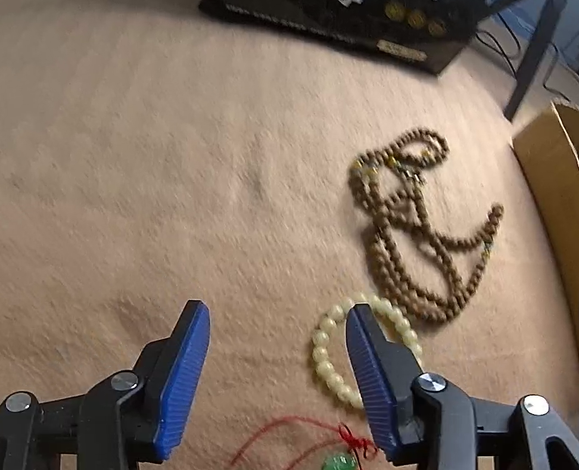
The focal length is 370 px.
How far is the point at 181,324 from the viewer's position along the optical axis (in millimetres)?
102

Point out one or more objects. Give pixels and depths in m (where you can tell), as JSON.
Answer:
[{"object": "cream bead bracelet", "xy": [333, 355]}, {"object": "cloth", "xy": [65, 140], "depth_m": 0.174}, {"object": "long brown bead necklace", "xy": [422, 224]}]

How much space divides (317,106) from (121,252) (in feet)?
0.515

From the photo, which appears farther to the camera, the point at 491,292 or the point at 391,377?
the point at 491,292

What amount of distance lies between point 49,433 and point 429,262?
202mm

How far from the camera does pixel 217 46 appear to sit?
0.785 ft

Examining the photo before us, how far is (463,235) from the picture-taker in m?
0.225

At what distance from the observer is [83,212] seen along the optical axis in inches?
6.36

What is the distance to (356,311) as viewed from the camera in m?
0.112

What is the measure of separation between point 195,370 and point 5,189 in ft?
0.489

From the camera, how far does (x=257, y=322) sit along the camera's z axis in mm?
165

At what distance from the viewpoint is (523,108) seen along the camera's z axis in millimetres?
349

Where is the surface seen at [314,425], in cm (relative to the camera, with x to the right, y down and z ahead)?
(1.2, 8.7, 15.2)

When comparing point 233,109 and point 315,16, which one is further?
point 315,16

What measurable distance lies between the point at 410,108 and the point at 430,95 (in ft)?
0.127

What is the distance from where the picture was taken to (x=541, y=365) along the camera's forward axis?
198 millimetres

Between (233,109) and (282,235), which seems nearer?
(282,235)

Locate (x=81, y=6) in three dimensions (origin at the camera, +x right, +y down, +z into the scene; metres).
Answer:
(-0.170, -0.187, 0.224)
